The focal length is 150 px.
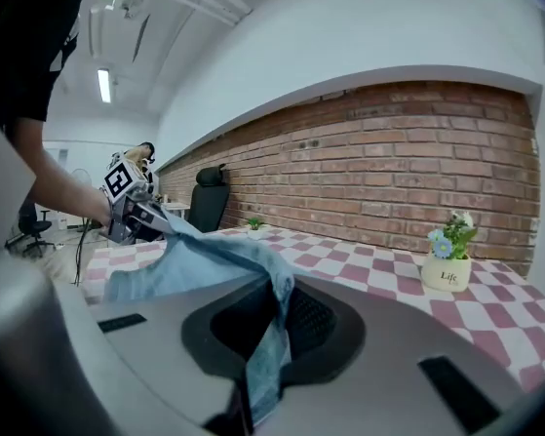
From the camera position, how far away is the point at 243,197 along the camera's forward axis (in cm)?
102.7

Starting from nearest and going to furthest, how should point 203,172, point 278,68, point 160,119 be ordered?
point 278,68 < point 203,172 < point 160,119

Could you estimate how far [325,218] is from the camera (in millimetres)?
655

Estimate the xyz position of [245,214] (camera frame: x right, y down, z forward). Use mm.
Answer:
(-193, -26, 1029)

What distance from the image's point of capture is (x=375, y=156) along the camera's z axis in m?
0.48

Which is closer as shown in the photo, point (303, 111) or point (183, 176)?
point (303, 111)

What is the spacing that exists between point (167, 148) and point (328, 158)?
8.988ft

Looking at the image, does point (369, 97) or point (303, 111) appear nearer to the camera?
point (369, 97)

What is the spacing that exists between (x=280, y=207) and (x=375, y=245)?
20.17 inches

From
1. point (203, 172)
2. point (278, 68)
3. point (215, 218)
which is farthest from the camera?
point (203, 172)

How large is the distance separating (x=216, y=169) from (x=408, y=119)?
3.729 ft

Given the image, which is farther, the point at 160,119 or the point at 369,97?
the point at 160,119

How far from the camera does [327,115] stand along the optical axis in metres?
0.58

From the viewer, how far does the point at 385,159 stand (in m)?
0.46

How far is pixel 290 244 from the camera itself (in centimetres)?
57.2

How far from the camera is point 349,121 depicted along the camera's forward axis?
518mm

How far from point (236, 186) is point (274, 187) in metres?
0.37

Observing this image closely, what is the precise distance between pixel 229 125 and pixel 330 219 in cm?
92.9

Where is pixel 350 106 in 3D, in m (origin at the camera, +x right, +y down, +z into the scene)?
(0.348, -0.494, 0.499)

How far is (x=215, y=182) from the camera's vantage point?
104.0 centimetres

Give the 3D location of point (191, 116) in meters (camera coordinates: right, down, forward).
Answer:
(-0.941, -1.127, 1.333)

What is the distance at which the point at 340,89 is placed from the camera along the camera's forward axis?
46.0 cm

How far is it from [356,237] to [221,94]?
136.2cm
